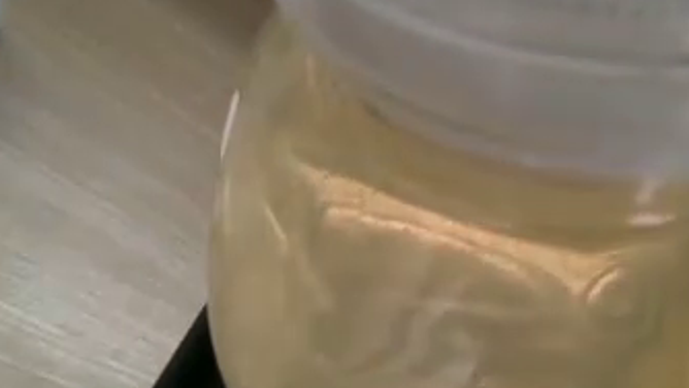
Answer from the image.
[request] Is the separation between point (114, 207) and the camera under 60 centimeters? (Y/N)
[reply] Y
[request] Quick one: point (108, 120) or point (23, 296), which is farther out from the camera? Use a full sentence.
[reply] Measured from the camera, the farther of point (23, 296) and point (108, 120) is point (108, 120).
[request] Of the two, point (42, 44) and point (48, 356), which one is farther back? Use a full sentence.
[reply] Comparing how far point (42, 44) and point (48, 356) are from the camera, the farther is point (42, 44).
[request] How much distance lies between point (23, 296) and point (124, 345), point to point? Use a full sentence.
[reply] Measured in 3D, the distance from point (23, 296) to point (124, 345) is 5.2 centimeters.
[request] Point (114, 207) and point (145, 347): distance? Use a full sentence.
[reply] The distance separating point (114, 207) and point (145, 347) is roughly 7.8 centimeters.
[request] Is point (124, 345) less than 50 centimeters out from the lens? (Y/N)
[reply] Y
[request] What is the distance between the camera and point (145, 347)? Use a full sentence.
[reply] Point (145, 347) is at a depth of 36.4 centimeters.
